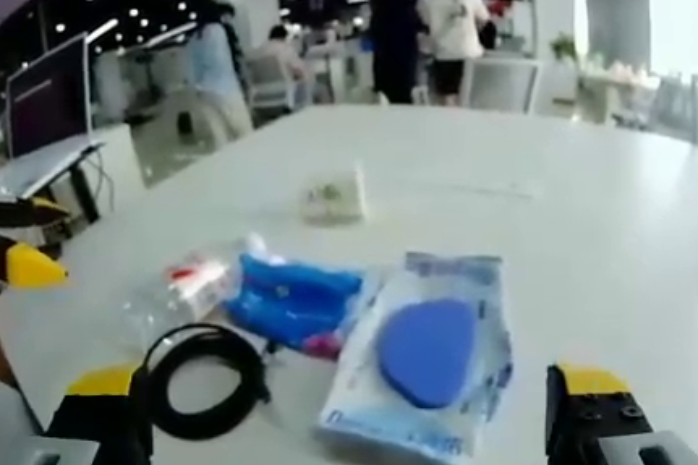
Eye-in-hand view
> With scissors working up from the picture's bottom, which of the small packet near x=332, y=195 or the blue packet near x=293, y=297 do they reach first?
the blue packet
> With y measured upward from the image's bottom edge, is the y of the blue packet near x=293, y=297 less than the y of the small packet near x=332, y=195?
yes
